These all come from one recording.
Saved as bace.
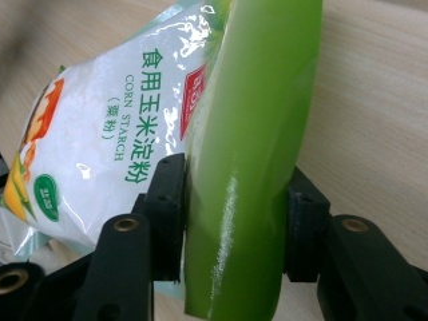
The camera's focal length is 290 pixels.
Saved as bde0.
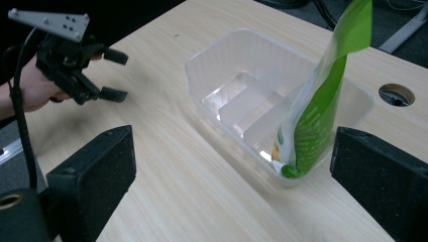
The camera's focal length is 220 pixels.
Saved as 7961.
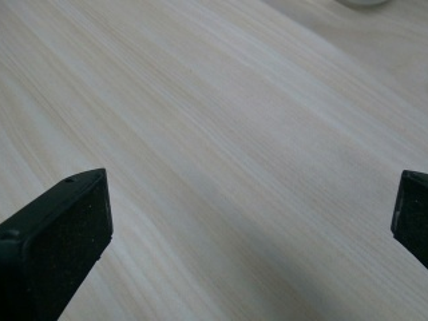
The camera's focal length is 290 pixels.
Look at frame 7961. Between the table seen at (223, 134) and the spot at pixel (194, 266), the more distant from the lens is the table seen at (223, 134).
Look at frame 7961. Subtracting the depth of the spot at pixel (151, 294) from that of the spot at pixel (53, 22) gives 9.0 cm.
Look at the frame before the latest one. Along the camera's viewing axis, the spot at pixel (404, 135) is 31.9 cm out.
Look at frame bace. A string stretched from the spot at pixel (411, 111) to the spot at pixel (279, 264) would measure 9.3 cm.
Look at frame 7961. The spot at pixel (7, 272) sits 5.6 cm from the camera.
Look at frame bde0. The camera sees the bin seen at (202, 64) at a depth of 35.8 cm.
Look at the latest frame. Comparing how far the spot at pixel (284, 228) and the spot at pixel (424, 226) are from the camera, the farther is the spot at pixel (284, 228).
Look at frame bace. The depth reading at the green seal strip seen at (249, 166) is 8.0 cm.
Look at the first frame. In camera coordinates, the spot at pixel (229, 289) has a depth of 7.5 cm.
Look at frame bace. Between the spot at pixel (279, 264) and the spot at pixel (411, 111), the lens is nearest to the spot at pixel (279, 264).
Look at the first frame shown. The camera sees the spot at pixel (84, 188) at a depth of 13.5 cm.
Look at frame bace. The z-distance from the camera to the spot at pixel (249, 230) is 7.8 cm.
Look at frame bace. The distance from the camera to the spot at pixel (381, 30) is 13.9 cm.
